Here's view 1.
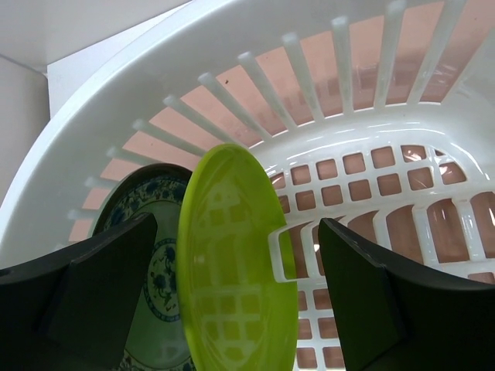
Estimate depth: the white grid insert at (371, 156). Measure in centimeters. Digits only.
24.0
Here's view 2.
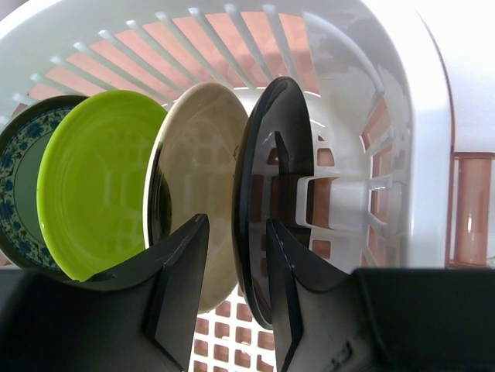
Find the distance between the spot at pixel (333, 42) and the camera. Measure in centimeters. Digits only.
15.1
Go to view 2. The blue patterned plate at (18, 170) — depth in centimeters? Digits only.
21.5
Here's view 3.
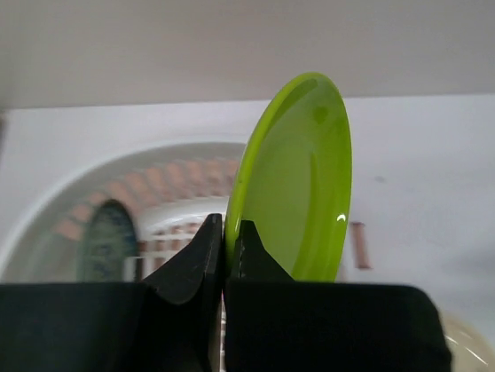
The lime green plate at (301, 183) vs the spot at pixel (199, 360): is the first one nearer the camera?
No.
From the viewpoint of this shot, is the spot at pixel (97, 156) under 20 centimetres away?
No.
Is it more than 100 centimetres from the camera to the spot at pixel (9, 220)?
No.
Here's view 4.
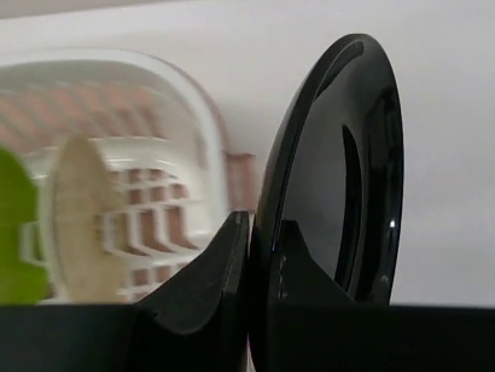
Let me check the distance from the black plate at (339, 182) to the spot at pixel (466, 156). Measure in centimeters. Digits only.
36.0
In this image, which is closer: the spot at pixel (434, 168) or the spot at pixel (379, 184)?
spot at pixel (379, 184)
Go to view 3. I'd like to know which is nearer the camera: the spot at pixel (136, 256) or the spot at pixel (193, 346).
spot at pixel (193, 346)
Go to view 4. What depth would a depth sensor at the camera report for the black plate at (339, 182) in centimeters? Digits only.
18.9
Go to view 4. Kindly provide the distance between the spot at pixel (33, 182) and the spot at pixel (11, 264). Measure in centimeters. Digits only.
8.0
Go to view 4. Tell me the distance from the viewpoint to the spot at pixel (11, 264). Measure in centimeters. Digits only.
41.6
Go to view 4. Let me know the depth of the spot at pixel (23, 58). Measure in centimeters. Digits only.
35.4
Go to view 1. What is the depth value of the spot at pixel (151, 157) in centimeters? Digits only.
19.1
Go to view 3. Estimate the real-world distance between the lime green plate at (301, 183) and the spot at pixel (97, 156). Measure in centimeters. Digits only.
41.4
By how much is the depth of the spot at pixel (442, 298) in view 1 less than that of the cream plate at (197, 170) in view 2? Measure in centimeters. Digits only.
13.9
